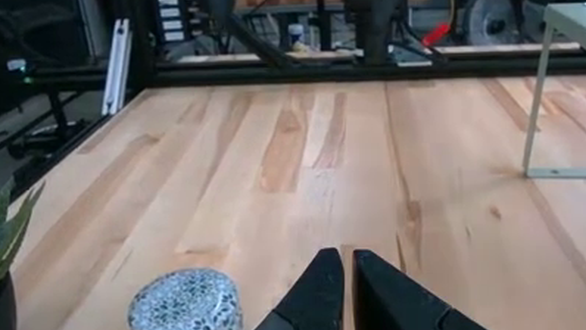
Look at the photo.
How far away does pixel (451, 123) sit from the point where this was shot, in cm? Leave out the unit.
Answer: 56.8
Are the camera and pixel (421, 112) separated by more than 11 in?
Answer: yes
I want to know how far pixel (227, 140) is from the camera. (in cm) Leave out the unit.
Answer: 57.4
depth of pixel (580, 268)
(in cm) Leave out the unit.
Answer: 32.3
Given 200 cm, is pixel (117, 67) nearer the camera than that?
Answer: yes
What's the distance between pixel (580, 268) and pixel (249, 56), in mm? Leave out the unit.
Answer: 623
